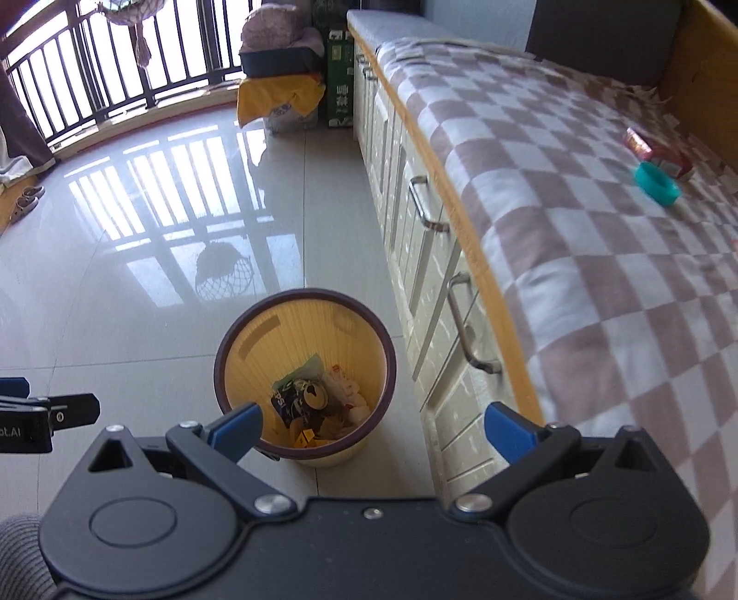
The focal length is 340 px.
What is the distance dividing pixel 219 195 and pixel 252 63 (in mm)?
537

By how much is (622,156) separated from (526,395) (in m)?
0.286

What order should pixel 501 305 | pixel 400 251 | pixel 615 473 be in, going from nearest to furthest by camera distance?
pixel 615 473 → pixel 501 305 → pixel 400 251

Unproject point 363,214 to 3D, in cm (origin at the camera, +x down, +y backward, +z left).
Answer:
(-31.0, -96.9, 4.1)

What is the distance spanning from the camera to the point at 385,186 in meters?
0.702

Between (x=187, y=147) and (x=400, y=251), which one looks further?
(x=187, y=147)

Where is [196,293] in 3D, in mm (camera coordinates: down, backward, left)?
(-72, -803, 471)

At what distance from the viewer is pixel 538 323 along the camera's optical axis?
0.151m

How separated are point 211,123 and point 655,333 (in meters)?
1.857

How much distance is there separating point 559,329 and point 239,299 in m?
0.779

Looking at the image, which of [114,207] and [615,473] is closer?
[615,473]

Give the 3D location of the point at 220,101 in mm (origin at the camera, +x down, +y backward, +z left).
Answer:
(-1204, -1456, 861)

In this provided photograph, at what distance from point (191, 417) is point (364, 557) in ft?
2.375

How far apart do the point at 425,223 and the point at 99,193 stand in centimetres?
155.5

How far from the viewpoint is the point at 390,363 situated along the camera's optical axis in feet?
1.428

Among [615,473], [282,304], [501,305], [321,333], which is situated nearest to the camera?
[615,473]

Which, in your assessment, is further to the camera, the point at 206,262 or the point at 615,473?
the point at 206,262

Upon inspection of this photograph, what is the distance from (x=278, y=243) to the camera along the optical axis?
0.901 meters

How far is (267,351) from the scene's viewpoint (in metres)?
0.542

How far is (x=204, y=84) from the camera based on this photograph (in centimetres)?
142.1

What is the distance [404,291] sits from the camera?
2.051 feet

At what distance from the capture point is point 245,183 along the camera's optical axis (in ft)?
3.486

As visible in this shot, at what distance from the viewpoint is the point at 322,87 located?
1069 mm
